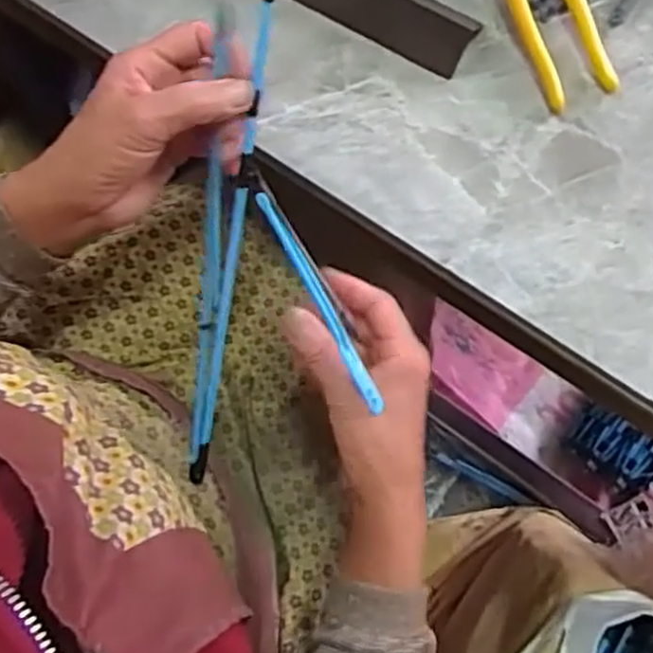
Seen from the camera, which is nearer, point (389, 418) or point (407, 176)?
point (389, 418)

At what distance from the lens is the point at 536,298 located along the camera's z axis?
0.473 m

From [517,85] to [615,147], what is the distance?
0.077 metres

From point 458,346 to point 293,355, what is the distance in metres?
0.667

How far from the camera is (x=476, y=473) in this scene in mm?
1228

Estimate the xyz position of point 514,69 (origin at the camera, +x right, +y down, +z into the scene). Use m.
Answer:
(0.130, -0.177, 0.508)

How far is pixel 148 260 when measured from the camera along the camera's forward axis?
653 mm

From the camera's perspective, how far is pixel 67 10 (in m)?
0.530

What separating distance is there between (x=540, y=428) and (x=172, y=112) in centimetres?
100.6

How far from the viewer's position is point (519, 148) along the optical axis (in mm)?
497

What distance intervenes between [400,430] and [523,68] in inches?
10.48

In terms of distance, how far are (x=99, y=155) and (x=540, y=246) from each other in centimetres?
27.7

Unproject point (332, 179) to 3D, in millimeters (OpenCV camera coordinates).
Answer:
(4, -99, 498)

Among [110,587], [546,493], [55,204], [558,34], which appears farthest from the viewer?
[546,493]

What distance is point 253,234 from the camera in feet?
2.251

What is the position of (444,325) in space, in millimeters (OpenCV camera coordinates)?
(203, -2, 1273)

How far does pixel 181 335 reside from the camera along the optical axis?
26.60 inches

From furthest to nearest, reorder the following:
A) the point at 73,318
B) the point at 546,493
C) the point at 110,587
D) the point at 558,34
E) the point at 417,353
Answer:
the point at 546,493, the point at 73,318, the point at 558,34, the point at 417,353, the point at 110,587

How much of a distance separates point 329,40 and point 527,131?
0.505ft

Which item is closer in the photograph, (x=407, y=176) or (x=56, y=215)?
(x=56, y=215)

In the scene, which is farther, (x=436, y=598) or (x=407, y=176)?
(x=436, y=598)

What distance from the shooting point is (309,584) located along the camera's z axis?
22.41 inches

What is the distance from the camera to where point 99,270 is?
2.093 ft
